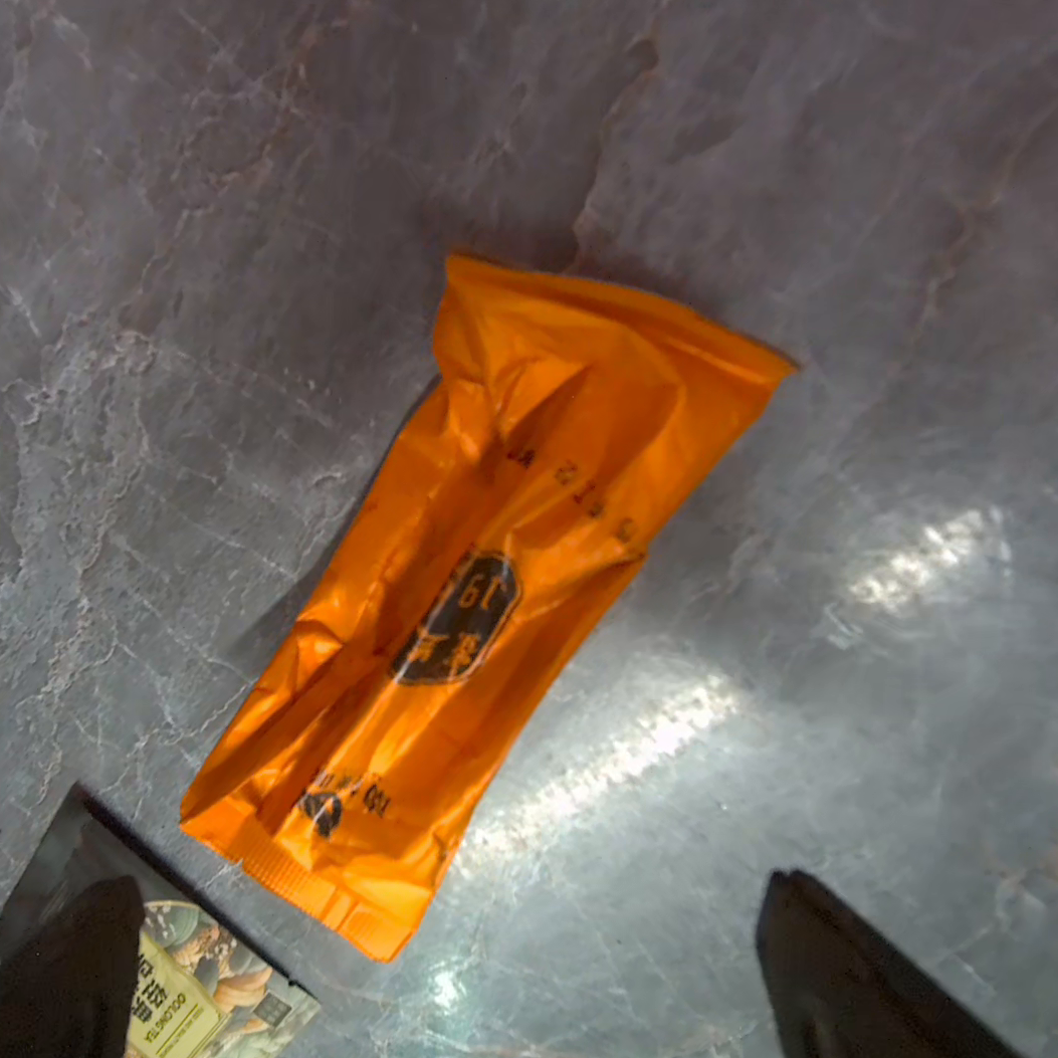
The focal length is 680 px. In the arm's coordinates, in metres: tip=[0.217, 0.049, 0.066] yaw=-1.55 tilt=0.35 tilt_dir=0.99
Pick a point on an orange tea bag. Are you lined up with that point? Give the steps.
Orange tea bag: at (597, 393)
Where the gripper would land: (487, 805)
Offset right in the picture ≈ 0.013 m
Offset up in the picture ≈ 0.066 m
Picture right, in the arm's axes = (cos(yaw), sin(yaw)) = (cos(-1.55), sin(-1.55)) = (0.021, -1.000)
Picture up, in the arm's axes = (-sin(yaw), cos(yaw)) = (1.000, 0.021)
Move = offset right · picture right + offset up · picture up = 0.013 · (0.021, -1.000) + 0.066 · (1.000, 0.021) = (0.066, -0.012) m
Target = tip + move = (0.217, 0.049) + (0.066, -0.012) = (0.283, 0.037) m
Distance to move = √(0.066² + (-0.012)²) = 0.067 m
Lined up (within 0.02 m)? 0.067 ≥ 0.02, so no
